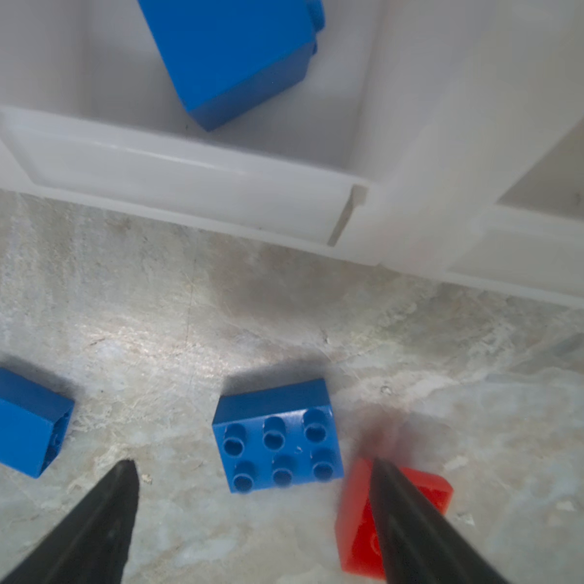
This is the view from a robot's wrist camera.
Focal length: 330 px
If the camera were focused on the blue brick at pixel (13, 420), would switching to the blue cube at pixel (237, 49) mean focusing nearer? yes
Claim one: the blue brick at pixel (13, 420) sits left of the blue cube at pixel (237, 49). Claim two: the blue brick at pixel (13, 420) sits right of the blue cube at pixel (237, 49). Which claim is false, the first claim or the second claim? the second claim
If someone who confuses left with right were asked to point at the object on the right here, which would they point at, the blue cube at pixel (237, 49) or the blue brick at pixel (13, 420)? the blue brick
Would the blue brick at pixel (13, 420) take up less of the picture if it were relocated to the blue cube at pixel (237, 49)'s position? no
